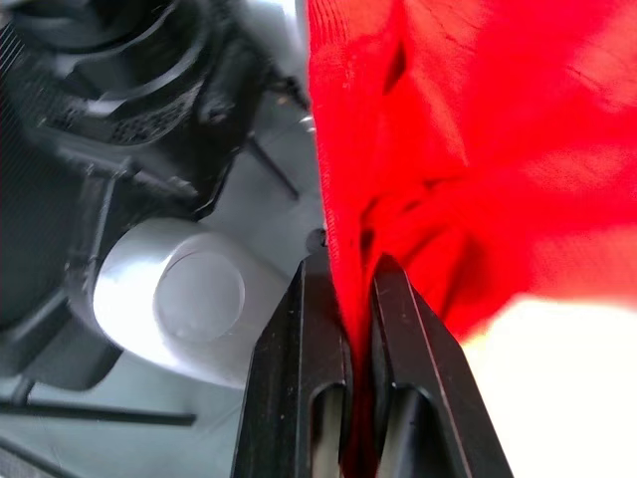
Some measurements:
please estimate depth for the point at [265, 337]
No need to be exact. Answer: around 3 inches
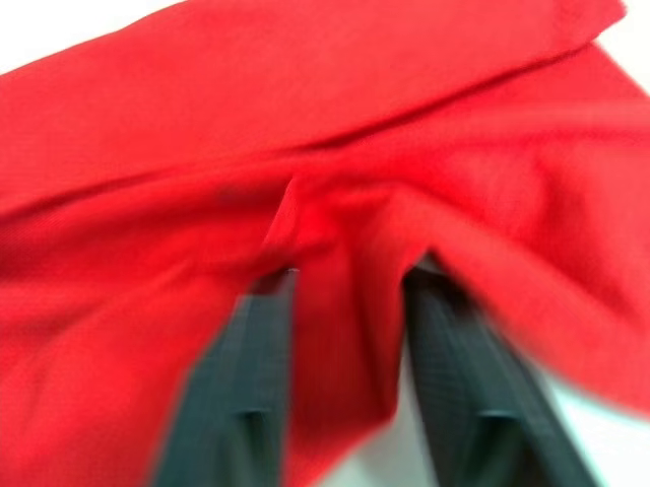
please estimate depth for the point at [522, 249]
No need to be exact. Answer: around 3 inches
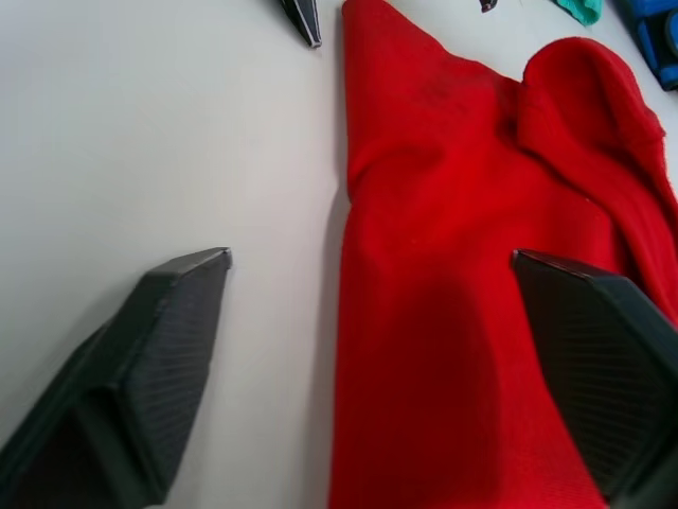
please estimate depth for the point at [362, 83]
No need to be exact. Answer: around 6 inches
